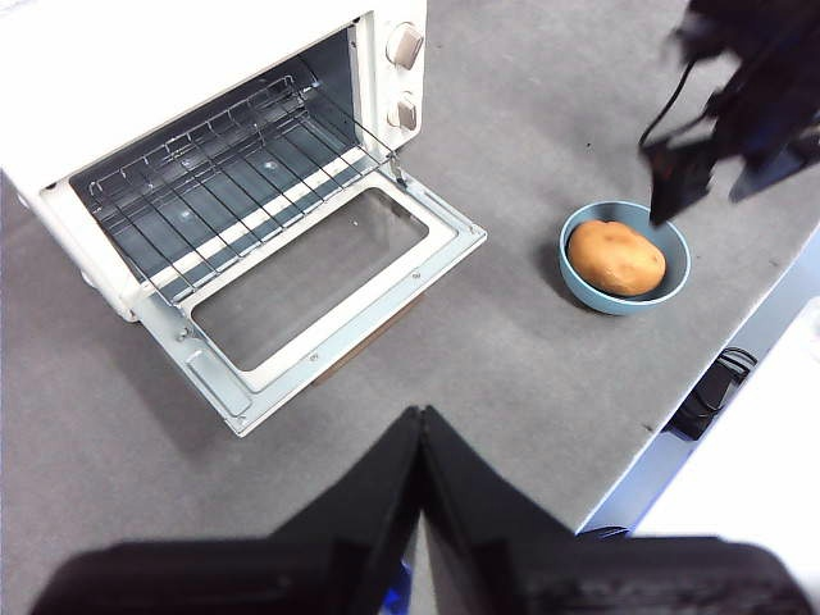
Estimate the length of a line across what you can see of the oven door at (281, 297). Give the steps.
Actual size: about 29.2 cm
Edge pixels: (184, 374), (424, 186)
Size in pixels = sqrt((424 - 184)^2 + (374 - 186)^2) = 305 px
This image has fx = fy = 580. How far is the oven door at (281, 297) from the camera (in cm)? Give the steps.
Depth = focal length * actual size / size in pixels = 580 * 29.2 / 305 = 55.5 cm
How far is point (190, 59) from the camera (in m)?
0.406
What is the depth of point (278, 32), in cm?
43.9
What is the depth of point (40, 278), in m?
0.575
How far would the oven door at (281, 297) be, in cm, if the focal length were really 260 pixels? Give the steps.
Depth = focal length * actual size / size in pixels = 260 * 29.2 / 305 = 24.9 cm
